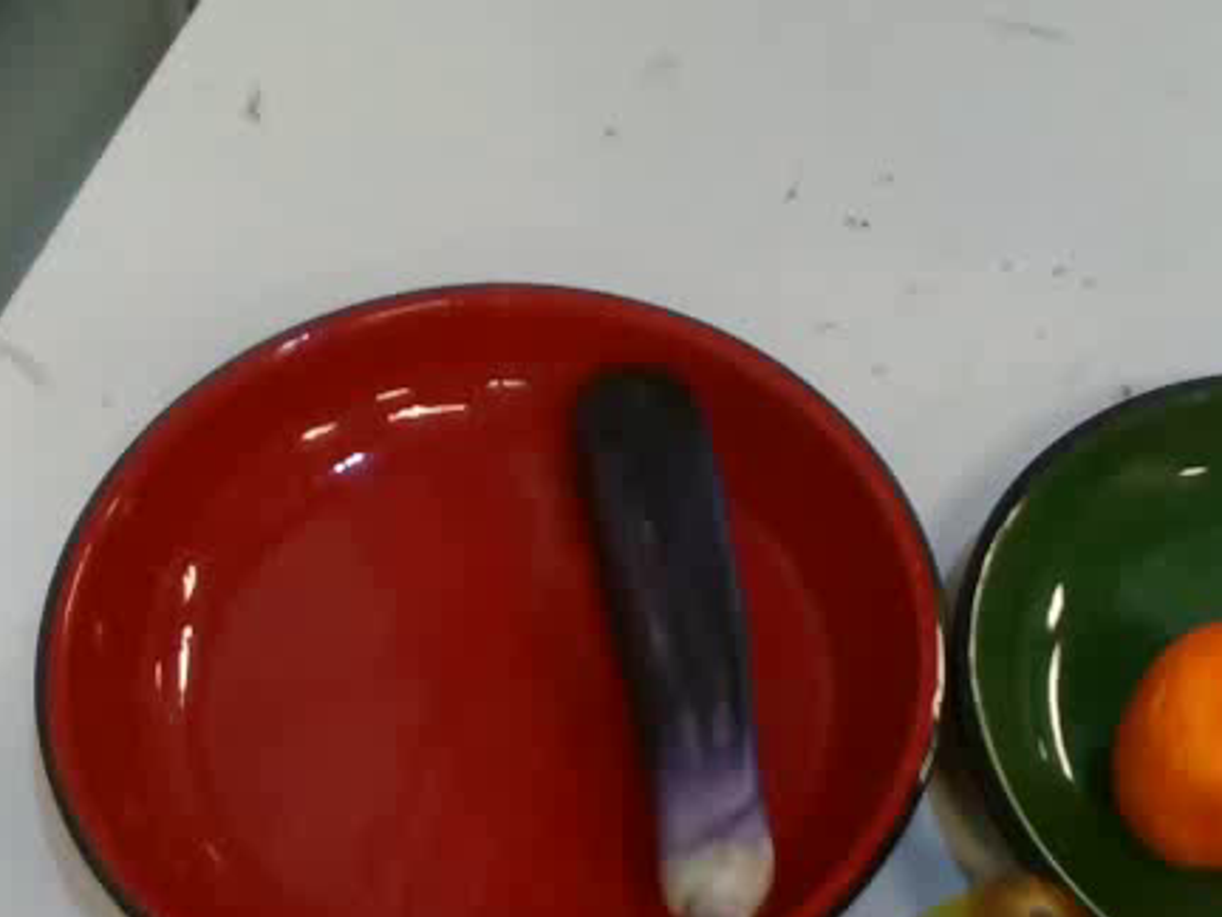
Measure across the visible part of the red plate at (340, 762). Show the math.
Actual size ≈ 23.7 cm
Edge pixels: (41, 669), (940, 669)
Size in pixels = 940 − 41 = 899 px
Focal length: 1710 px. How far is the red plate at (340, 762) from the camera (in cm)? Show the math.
Distance = focal length × actual size / size in pixels = 1710 × 23.7 / 899 = 45.1 cm
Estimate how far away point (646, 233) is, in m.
0.58
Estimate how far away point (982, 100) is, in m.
0.63
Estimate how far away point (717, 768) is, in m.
0.44
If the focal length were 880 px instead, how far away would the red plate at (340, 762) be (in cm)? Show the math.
Distance = focal length × actual size / size in pixels = 880 × 23.7 / 899 = 23.2 cm
